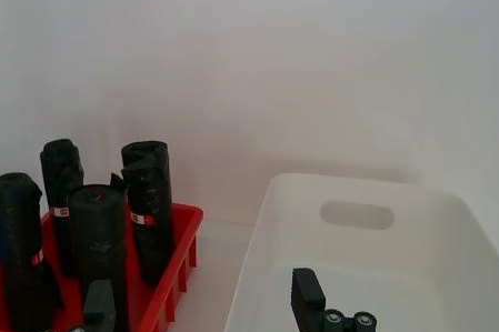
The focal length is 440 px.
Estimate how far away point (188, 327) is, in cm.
43.7
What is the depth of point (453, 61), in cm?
46.8
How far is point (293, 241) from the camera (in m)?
0.52
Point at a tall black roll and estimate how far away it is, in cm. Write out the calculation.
Position in the image: (97, 205)
Endpoints: (79, 265), (124, 264)
Size in pixels = √((124 − 79)² + (265 − 264)²) = 45 px
True size ≈ 3.6 cm
Depth = focal length × true size ÷ size in pixels = 440 × 3.6 ÷ 45 = 35.2 cm
